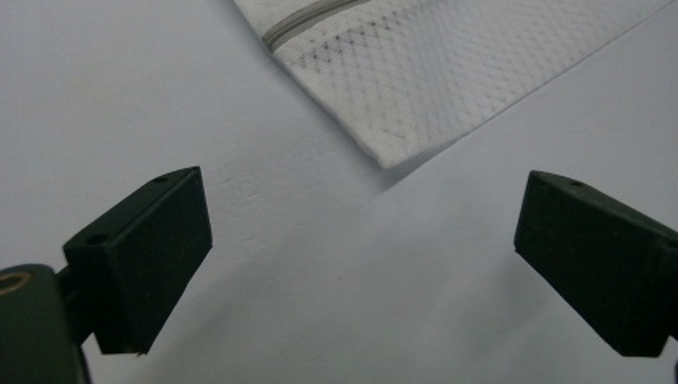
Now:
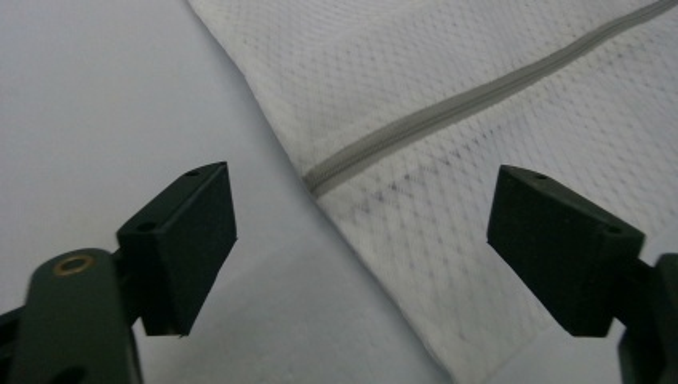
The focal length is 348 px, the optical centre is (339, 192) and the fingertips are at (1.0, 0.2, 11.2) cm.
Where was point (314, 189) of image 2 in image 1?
[270, 45]
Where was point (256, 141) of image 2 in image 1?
[224, 19]
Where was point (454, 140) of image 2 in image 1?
[393, 4]
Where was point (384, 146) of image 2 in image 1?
[329, 8]
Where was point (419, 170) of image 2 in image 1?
[360, 25]
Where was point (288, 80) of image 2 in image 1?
out of view
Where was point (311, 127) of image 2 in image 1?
[269, 0]
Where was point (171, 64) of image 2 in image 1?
out of view
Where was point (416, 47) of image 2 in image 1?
out of view
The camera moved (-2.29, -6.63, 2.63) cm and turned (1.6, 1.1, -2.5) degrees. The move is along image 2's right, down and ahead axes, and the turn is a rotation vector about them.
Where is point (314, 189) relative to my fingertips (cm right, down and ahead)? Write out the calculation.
Match in image 1: (270, 45)
Lens distortion: small
Without the rotation = (270, 45) rotated by (-1.6, -1.1, 2.5) degrees = (270, 53)
Parallax in y = 53 - 189 = -136 px
Pixels from centre = 53 - 192 = -139 px
Depth = (focal length * move down - pixels from centre * move ahead) / parallax = (348 * (-6.63) - (-139) * 2.63) / (-136) = (-2307.24 - (-365.57)) / (-136) = -1941.67 / (-136) = 14.3 cm
Right of the camera = (x - centre x) * depth / focal length = (314 - 339) * 14.3 / 348 = -1.0 cm
Down from the camera = (y - centre y) * depth / focal length = (189 - 192) * 14.3 / 348 = -0.1 cm
Offset = (right, down, depth) - fingertips = (-1.0, -0.1, 14.3) - (1.0, 0.2, 11.2) = (-2.0, -0.3, 3.1) cm
Between the fingers? no
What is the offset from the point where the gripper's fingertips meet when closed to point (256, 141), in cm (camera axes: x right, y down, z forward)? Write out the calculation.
Match in image 1: (224, 19)
Lens distortion: small
Without the rotation = (224, 19) rotated by (-1.6, -1.1, 2.5) degrees = (226, 25)
Parallax in y = 25 - 141 = -116 px
Pixels from centre = 25 - 192 = -167 px
Depth = (focal length * move down - pixels from centre * move ahead) / parallax = (348 * (-6.63) - (-167) * 2.63) / (-116) = (-2307.24 - (-439.21)) / (-116) = -1868.03 / (-116) = 16.1 cm
Right of the camera = (x - centre x) * depth / focal length = (256 - 339) * 16.1 / 348 = -3.8 cm
Down from the camera = (y - centre y) * depth / focal length = (141 - 192) * 16.1 / 348 = -2.4 cm
Offset = (right, down, depth) - fingertips = (-3.8, -2.4, 16.1) - (1.0, 0.2, 11.2) = (-4.8, -2.6, 4.9) cm
Between the fingers? no
